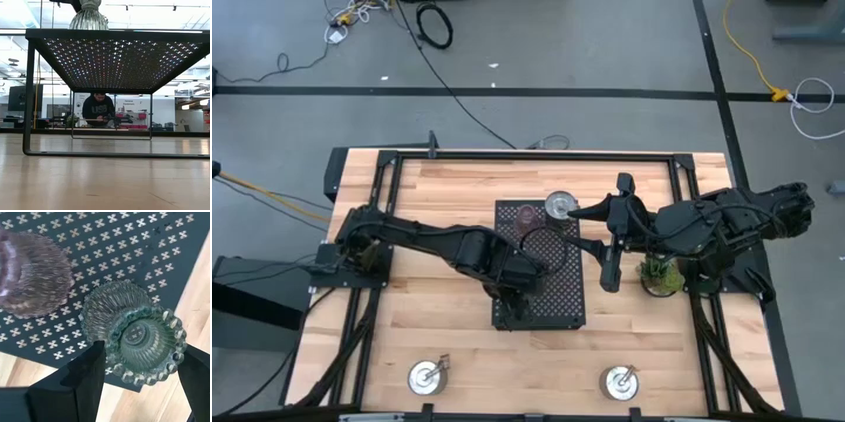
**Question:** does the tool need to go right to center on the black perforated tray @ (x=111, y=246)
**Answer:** no

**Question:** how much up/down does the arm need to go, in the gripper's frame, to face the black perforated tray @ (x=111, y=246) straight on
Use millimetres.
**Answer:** up by 57 millimeters

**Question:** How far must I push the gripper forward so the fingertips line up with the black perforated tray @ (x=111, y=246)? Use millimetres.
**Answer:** 77 millimeters

